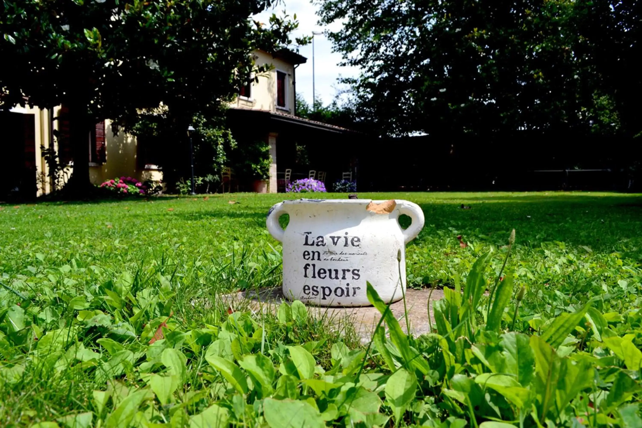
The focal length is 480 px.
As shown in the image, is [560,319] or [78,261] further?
[78,261]

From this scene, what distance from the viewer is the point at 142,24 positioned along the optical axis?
9438 mm

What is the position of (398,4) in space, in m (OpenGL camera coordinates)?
(3.69, 10.02, -22.88)

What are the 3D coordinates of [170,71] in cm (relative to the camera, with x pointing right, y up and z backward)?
(-314, 296, -998)

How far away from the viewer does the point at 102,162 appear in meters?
14.3

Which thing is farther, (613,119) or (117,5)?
(613,119)

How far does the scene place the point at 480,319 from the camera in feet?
5.37

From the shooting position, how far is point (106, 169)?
48.3 ft

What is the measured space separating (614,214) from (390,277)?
19.3ft

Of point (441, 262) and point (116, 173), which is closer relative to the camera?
point (441, 262)

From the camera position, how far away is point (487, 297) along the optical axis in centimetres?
206

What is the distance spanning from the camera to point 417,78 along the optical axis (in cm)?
2212

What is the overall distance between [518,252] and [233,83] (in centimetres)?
962

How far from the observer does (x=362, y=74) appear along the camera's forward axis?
81.6 ft

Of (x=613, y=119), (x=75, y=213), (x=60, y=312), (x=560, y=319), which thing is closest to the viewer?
(x=560, y=319)

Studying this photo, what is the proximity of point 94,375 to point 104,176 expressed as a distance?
1483 centimetres

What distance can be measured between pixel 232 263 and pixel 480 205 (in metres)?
7.02

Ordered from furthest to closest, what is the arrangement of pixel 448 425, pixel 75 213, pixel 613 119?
1. pixel 613 119
2. pixel 75 213
3. pixel 448 425

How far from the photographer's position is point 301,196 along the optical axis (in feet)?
43.4

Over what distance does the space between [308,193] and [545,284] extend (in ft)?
45.6

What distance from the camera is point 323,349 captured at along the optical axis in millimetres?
1419

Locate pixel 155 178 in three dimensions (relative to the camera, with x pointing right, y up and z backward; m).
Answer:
(-5.61, 1.19, -16.17)

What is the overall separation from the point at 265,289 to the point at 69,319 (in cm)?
93
